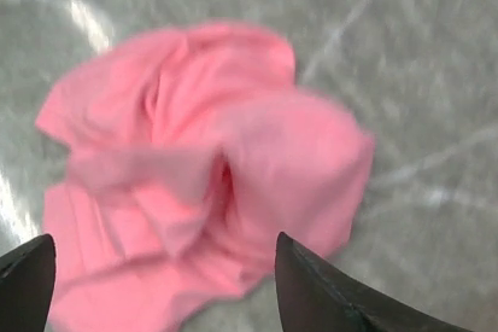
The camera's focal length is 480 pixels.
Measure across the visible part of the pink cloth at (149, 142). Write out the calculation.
Real size ≈ 21.2 cm
Edge pixels: (93, 61), (250, 288)
Apparent size = sqrt((250 - 93)^2 + (288 - 61)^2) = 276 px
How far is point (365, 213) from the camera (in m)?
0.373
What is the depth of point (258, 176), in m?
0.269
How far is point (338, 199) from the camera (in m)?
0.310
